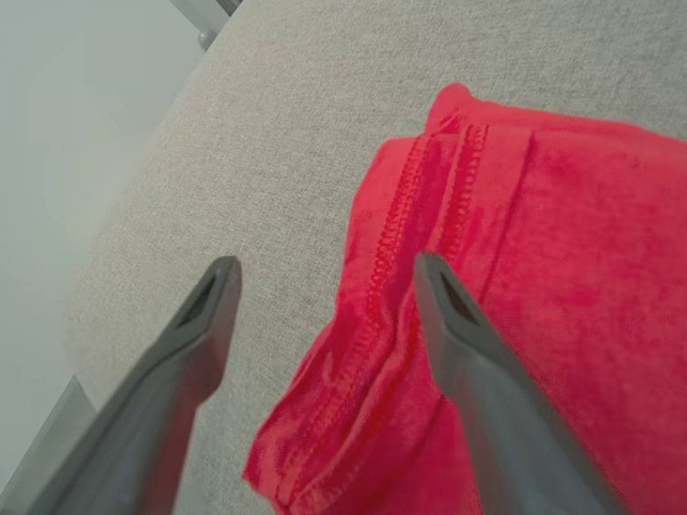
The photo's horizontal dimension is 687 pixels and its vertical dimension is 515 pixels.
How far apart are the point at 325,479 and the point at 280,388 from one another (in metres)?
0.08

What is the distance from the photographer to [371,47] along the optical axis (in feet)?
0.86

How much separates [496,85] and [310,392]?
6.02 inches

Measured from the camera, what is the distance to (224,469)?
0.20m

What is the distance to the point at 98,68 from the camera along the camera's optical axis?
711 mm

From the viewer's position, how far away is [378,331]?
13.1 centimetres

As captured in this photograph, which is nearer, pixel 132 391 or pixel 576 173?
pixel 132 391

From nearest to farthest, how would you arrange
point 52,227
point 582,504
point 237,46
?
point 582,504 < point 237,46 < point 52,227

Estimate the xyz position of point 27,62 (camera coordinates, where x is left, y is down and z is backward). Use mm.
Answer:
(505, -311, -643)

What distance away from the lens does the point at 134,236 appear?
331mm

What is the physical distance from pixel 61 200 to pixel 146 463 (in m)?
0.76

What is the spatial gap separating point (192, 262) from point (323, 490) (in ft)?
0.60

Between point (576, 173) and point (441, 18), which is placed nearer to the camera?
point (576, 173)

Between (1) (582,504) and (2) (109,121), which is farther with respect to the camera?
(2) (109,121)

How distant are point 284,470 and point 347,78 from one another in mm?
216

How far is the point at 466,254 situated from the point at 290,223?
0.12 metres

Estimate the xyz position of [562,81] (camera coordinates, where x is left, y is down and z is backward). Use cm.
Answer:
(-8.8, -7.1, -17.8)

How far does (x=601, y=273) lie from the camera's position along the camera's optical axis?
0.391ft

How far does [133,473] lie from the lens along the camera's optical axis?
6.0cm

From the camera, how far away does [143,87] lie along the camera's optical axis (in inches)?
30.01

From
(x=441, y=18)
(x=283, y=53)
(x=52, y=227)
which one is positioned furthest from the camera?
(x=52, y=227)

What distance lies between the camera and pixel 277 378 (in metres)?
0.20

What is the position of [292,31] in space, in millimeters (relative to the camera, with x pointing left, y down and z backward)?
(40, -180, -339)
